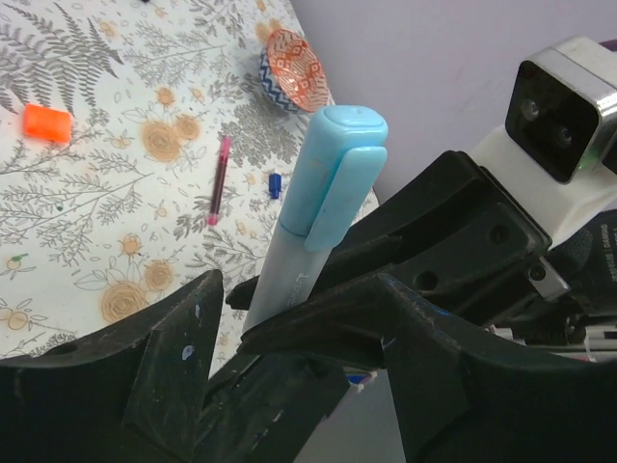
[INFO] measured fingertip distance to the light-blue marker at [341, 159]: 65 mm
